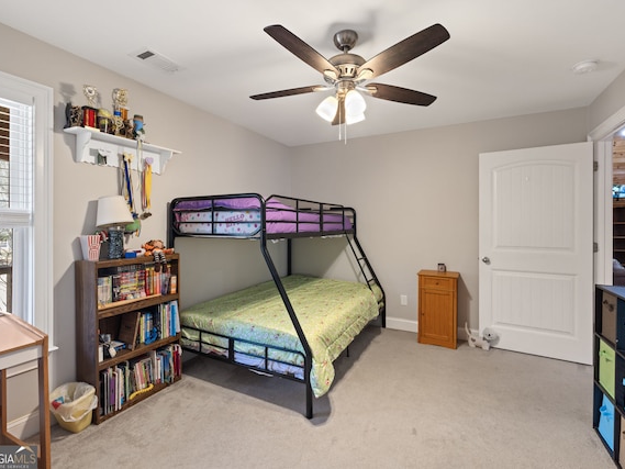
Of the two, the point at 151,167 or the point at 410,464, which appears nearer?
the point at 410,464

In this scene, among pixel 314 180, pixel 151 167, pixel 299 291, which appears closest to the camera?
pixel 151 167

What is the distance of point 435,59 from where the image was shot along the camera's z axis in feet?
6.80

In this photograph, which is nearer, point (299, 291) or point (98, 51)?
point (98, 51)

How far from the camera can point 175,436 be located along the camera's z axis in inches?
74.2

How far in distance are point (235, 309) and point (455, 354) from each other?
210cm

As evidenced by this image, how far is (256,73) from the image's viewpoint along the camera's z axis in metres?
2.27

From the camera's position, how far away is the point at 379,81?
243 centimetres

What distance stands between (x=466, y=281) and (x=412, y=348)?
943 mm

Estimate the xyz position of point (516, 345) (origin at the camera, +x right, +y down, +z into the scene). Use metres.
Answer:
(1.98, 1.07, 3.04)

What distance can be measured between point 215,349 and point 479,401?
1937mm

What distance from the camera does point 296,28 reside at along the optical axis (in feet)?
5.75

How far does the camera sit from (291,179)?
4.41 metres

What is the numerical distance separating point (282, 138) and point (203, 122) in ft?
3.88

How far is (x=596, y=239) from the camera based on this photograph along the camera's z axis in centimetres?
274

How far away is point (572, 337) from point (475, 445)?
5.84ft

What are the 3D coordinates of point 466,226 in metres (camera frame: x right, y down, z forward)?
(1.65, -0.08, 3.37)

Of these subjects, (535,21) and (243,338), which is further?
(243,338)

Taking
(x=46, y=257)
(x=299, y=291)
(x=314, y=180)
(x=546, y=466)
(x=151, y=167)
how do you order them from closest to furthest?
(x=546, y=466) < (x=46, y=257) < (x=151, y=167) < (x=299, y=291) < (x=314, y=180)

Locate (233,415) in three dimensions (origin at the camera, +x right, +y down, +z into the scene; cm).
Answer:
(-51, 118, 208)

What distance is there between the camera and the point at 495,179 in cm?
309

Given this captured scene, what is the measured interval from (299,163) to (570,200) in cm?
300

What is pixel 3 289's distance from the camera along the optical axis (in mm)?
1910
